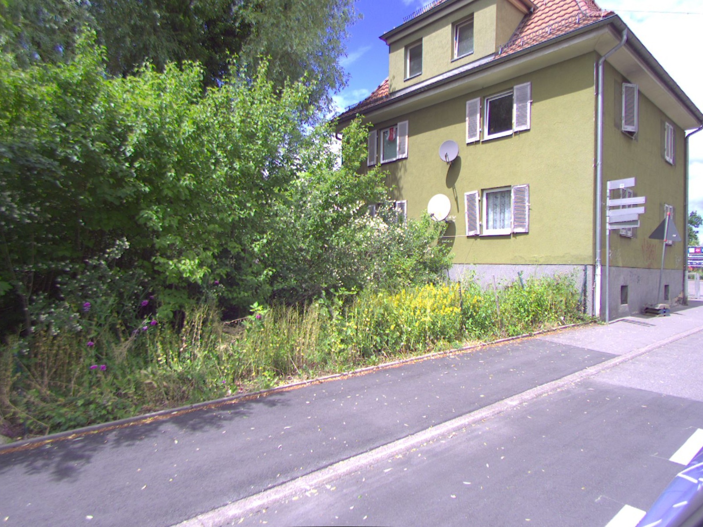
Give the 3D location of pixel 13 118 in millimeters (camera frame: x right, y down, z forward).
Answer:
(-3817, -1574, 4821)

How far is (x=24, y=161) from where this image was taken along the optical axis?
4.20 meters

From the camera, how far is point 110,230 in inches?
242

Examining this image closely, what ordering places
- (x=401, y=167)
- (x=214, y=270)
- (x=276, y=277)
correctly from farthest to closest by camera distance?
(x=401, y=167) → (x=276, y=277) → (x=214, y=270)

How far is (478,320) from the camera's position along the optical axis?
26.7 ft

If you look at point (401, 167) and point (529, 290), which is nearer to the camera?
point (529, 290)

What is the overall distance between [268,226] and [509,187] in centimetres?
851

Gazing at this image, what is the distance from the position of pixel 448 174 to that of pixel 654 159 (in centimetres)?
643

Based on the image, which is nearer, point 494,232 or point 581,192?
point 581,192

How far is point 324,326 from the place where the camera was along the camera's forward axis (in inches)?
285

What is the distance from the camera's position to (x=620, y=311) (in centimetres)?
1196

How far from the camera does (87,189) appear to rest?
16.0 ft

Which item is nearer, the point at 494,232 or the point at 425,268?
the point at 425,268

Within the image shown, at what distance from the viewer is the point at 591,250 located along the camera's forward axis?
1087 cm

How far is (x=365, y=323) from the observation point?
21.3 feet

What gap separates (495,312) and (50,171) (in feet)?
24.6

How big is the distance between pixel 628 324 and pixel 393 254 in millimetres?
5862

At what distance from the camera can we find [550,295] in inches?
398

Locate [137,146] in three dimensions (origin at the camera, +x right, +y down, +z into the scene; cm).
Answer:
(-244, -128, 491)

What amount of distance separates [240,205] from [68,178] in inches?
78.4

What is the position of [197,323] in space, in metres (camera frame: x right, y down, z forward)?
(-1.91, 0.72, 5.39)

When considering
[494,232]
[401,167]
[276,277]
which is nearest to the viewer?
[276,277]

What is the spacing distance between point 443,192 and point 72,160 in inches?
440
